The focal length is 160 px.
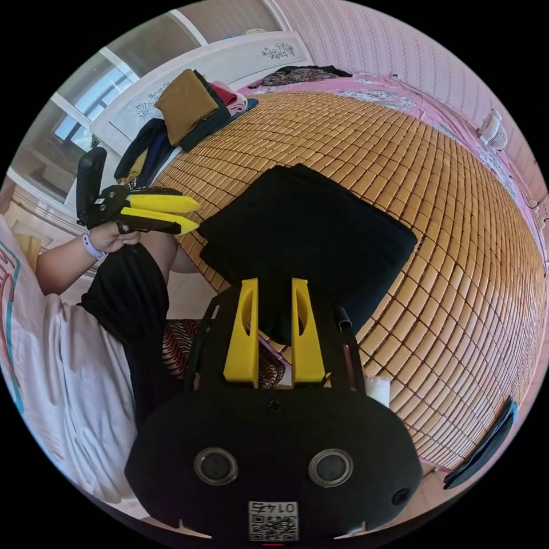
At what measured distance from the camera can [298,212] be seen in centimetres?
21.9

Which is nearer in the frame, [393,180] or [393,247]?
[393,247]

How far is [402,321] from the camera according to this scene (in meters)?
0.162

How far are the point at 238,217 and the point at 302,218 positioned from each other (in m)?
0.106

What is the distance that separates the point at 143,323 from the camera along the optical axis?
236 millimetres

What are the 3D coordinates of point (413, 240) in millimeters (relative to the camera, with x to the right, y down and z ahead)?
(176, -50, 157)

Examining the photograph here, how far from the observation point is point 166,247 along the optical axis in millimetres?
372

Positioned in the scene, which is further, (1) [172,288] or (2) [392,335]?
(1) [172,288]

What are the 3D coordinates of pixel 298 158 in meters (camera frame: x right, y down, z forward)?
(0.047, -0.250, 0.275)

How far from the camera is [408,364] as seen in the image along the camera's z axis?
146 millimetres

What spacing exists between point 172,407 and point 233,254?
0.215 meters

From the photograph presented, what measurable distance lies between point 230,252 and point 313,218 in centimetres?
13.1

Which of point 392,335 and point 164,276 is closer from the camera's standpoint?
point 392,335

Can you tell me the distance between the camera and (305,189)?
226 mm

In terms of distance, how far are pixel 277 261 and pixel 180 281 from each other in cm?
111.7

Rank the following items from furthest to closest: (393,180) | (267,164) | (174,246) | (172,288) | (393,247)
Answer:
(172,288), (174,246), (267,164), (393,180), (393,247)

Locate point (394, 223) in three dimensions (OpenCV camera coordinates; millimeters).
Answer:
(155, -74, 168)

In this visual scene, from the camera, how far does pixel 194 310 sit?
0.986 m

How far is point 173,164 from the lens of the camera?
1.500ft

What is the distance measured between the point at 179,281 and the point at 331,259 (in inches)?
46.73

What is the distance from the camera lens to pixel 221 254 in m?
0.246

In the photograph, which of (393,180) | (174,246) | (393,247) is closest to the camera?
(393,247)

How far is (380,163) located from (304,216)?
0.217 m
